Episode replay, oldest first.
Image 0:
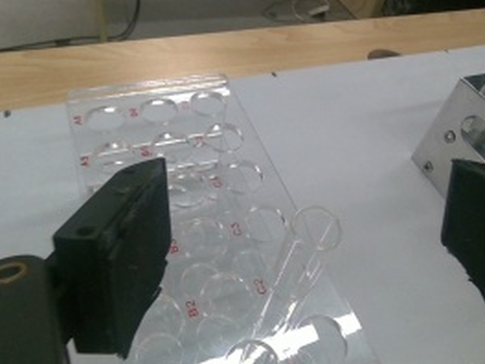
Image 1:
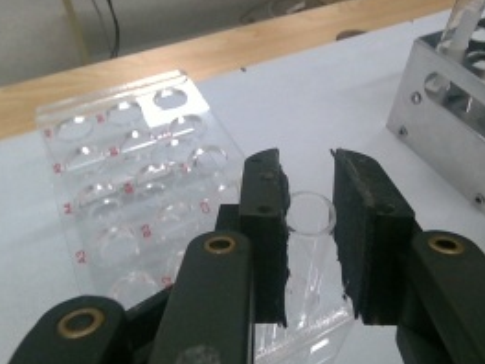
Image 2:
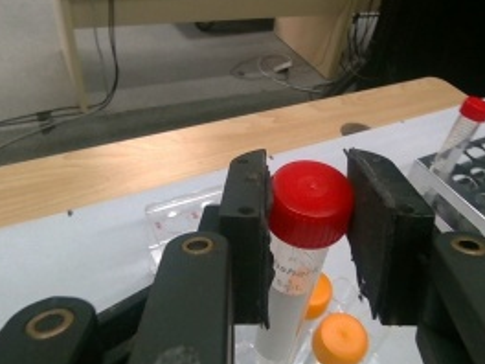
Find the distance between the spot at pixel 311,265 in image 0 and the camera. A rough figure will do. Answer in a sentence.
The range from the camera to the spot at pixel 311,265 in image 0 is 6 in.
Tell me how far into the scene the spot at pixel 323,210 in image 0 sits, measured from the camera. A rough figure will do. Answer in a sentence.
The distance from the camera to the spot at pixel 323,210 in image 0 is 10 in.
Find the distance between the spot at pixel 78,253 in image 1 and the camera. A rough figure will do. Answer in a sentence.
Relative to the camera, the spot at pixel 78,253 in image 1 sits at a depth of 6 in.
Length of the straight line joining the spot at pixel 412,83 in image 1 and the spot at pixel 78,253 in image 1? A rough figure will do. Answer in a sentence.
A straight line from the spot at pixel 412,83 in image 1 to the spot at pixel 78,253 in image 1 would be 9 in long.
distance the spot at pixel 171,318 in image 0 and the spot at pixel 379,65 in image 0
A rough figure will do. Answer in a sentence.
Going straight from the spot at pixel 171,318 in image 0 to the spot at pixel 379,65 in image 0 covers 13 in.
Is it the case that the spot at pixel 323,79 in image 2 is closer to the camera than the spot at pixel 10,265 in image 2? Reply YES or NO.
NO
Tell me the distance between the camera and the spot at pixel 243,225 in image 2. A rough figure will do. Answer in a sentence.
The camera sees the spot at pixel 243,225 in image 2 at a depth of 3 in.
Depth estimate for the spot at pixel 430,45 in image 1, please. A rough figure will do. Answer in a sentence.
The depth at the spot at pixel 430,45 in image 1 is 9 in.
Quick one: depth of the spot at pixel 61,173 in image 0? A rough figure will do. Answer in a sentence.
The camera is separated from the spot at pixel 61,173 in image 0 by 10 in.
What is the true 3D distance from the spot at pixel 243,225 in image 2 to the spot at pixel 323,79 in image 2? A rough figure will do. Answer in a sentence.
A string stretched from the spot at pixel 243,225 in image 2 to the spot at pixel 323,79 in image 2 would measure 80 in.
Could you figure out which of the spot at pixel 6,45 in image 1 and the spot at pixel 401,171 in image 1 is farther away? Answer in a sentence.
Of the spot at pixel 6,45 in image 1 and the spot at pixel 401,171 in image 1, the one farther from the camera is the spot at pixel 6,45 in image 1.
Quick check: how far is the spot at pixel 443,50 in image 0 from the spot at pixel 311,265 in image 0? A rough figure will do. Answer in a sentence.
The distance of the spot at pixel 443,50 in image 0 from the spot at pixel 311,265 in image 0 is about 14 in.
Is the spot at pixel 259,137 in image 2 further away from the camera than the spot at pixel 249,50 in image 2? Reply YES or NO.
NO
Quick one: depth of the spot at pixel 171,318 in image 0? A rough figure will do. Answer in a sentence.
The spot at pixel 171,318 in image 0 lies at roughly 5 in from the camera.
